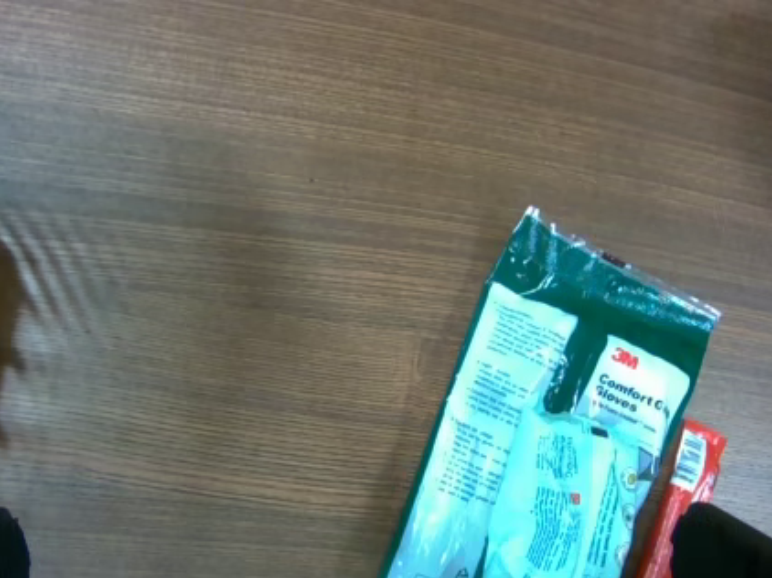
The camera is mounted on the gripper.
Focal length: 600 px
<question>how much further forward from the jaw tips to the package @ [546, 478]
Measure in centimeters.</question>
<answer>15.6 centimeters more.</answer>
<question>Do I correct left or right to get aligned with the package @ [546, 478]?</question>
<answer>My answer: right.</answer>
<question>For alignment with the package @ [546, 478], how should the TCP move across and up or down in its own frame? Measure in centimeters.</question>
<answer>You'd move 8.9 centimeters to the right and 11.8 centimeters down.</answer>
